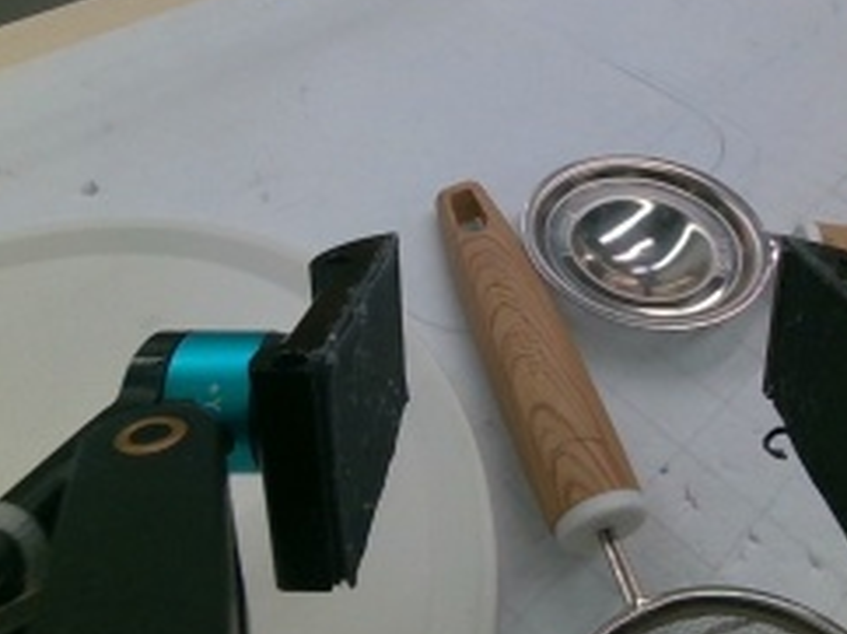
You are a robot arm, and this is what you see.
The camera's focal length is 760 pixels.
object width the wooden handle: 2 centimetres
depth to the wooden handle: 18 centimetres
